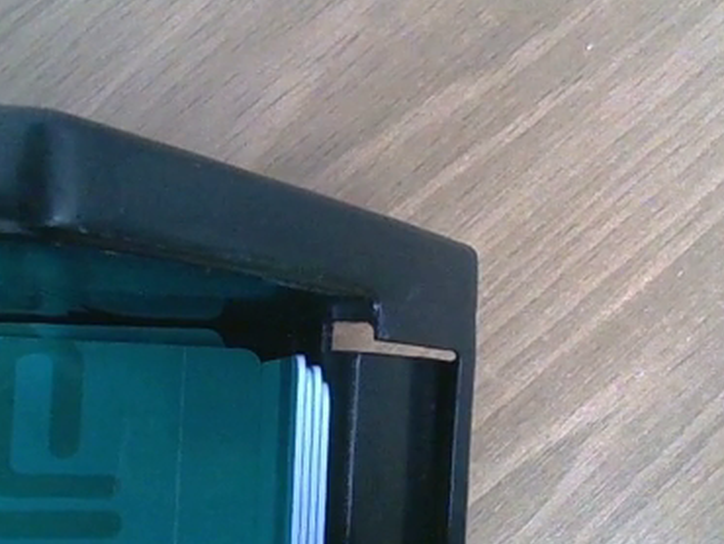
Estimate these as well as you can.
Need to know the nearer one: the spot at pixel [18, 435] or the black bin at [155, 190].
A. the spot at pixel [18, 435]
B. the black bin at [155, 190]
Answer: B
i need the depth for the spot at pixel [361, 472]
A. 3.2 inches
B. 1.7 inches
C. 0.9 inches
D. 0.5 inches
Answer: A
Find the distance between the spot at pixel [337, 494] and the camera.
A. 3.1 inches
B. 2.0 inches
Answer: A
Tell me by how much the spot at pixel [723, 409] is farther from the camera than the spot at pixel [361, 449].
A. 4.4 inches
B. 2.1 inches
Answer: B
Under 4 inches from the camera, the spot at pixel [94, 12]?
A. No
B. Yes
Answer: A
